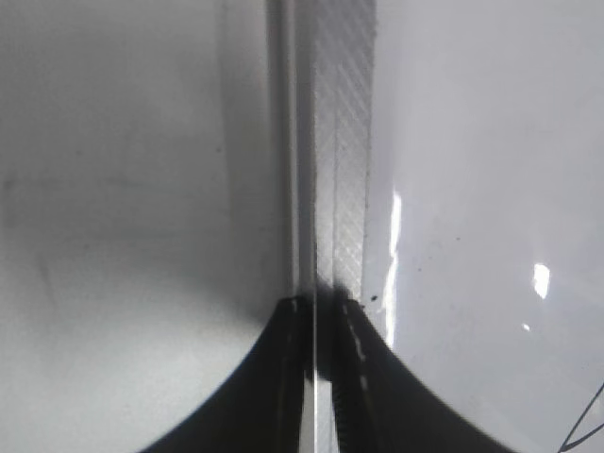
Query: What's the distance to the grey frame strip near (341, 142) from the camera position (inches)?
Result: Approx. 4.2 inches
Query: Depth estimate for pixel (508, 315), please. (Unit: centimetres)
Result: Approx. 15.3 centimetres
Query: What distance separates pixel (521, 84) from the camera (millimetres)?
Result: Approx. 123 millimetres
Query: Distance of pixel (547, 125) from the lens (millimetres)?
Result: Approx. 132 millimetres
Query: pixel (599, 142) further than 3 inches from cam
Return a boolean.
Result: True
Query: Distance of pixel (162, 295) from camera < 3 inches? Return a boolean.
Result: False
